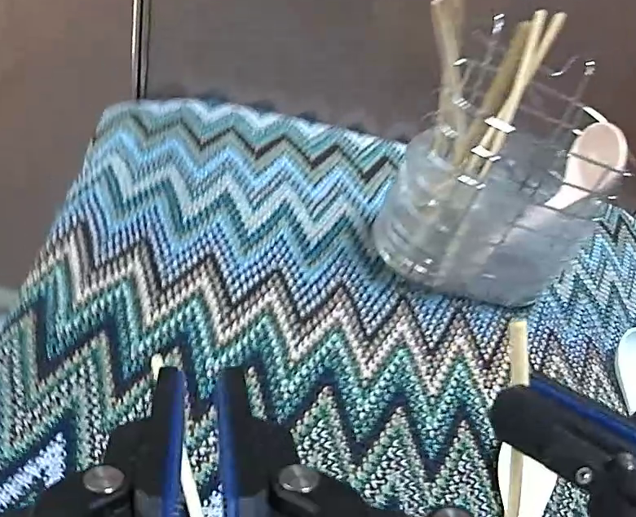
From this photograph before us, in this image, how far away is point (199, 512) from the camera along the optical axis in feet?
0.66

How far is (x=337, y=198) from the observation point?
1.239 feet

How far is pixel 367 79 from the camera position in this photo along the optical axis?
0.42 m

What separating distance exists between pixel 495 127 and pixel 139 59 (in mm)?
317

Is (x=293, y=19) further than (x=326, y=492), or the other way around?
(x=293, y=19)

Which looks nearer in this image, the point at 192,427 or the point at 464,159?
the point at 192,427

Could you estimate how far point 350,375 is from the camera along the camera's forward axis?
27.5cm

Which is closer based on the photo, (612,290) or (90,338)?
(90,338)

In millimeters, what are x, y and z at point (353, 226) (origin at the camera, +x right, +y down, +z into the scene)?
(26, -23, 361)

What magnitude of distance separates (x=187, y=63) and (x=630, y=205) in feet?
1.67

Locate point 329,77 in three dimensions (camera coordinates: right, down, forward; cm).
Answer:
(1.4, -15.8, 42.4)

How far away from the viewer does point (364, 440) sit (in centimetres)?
24.9

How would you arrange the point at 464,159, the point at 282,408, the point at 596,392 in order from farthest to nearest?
the point at 596,392 > the point at 464,159 > the point at 282,408

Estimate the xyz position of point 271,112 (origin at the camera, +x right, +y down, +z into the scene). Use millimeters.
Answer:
(-40, -133, 444)

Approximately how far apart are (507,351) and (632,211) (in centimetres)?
33.6

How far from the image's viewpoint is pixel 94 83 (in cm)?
42.3

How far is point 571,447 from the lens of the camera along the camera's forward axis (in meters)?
0.12

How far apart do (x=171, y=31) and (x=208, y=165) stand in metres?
0.14

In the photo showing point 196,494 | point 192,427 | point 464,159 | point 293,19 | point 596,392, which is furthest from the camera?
point 293,19

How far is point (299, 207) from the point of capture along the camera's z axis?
359mm

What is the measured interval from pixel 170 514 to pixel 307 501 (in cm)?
2.3

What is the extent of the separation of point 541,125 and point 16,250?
25.13 inches

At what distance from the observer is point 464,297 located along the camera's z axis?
0.34m
